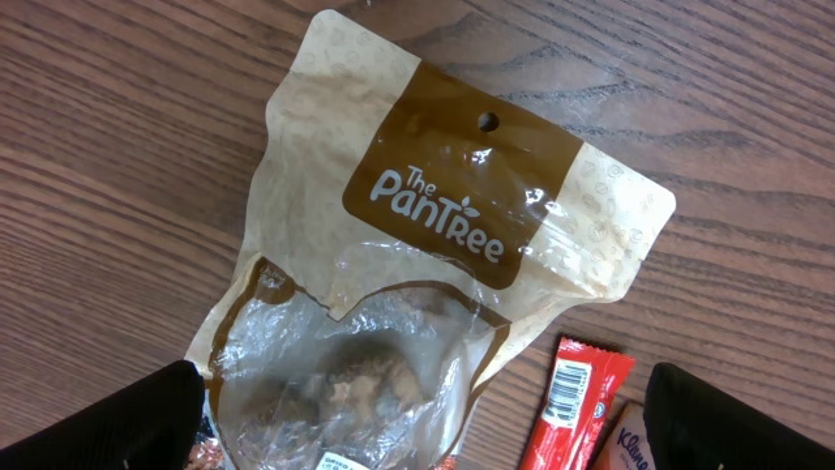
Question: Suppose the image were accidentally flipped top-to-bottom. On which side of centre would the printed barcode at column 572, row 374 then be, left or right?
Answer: Right.

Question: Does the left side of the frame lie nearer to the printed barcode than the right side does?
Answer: No.

